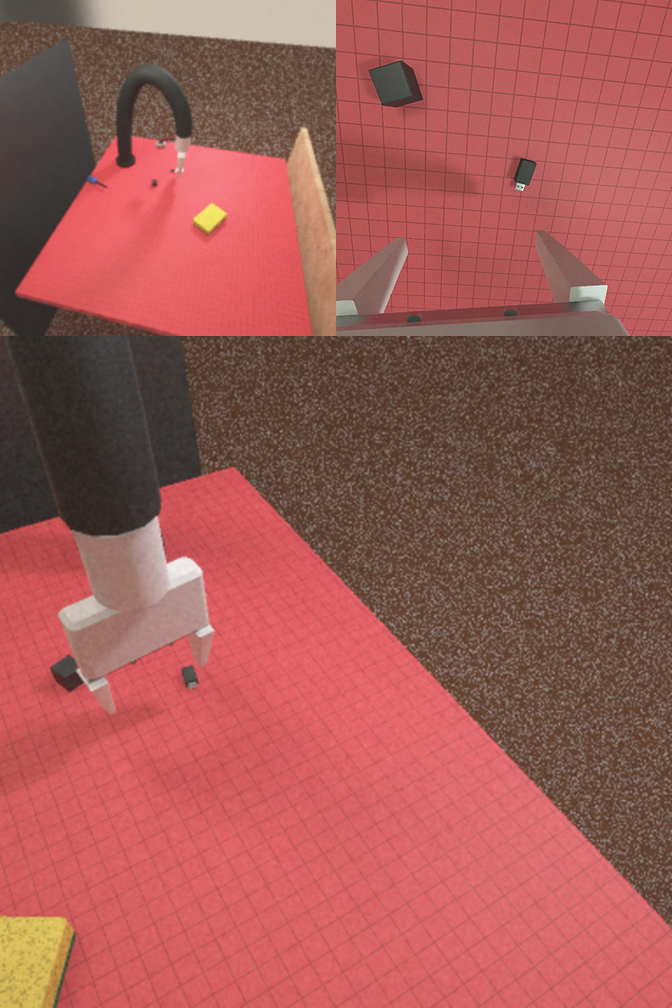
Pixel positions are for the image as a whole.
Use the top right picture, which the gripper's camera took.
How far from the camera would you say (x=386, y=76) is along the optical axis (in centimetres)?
11.1

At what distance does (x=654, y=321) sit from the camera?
0.223 m

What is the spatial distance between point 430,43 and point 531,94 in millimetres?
82

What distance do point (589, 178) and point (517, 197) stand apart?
0.216ft

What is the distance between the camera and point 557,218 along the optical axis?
176 millimetres

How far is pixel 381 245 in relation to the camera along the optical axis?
16.4 cm

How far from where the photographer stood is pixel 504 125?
149 mm

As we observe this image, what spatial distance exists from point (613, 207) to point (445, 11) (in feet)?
0.686

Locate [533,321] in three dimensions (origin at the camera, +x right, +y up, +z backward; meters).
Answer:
(0.009, -0.050, -0.061)

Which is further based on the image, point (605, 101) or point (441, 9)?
point (605, 101)

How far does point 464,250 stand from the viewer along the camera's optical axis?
175mm

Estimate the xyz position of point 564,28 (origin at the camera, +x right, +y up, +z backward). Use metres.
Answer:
(0.043, 0.100, -0.137)

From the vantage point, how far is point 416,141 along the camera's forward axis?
144 mm

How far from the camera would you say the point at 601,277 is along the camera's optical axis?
0.200 meters

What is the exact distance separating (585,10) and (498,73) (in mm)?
73

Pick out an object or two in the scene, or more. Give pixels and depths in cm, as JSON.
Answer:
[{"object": "plug", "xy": [524, 173], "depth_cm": 15.3}, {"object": "cube", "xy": [396, 84], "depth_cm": 11.3}]
